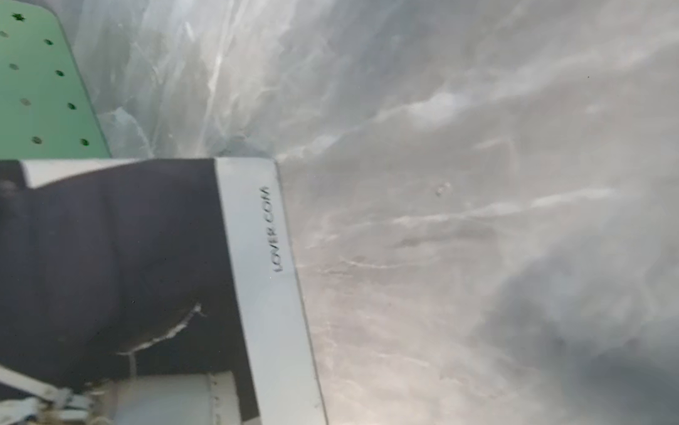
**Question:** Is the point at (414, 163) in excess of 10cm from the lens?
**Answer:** yes

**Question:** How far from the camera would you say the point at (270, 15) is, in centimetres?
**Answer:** I'd estimate 16.8cm.

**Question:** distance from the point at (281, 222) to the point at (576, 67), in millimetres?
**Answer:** Close to 98mm.

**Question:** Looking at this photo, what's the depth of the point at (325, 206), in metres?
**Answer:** 0.159m from the camera.

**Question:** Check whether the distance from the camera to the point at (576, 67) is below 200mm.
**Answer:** yes

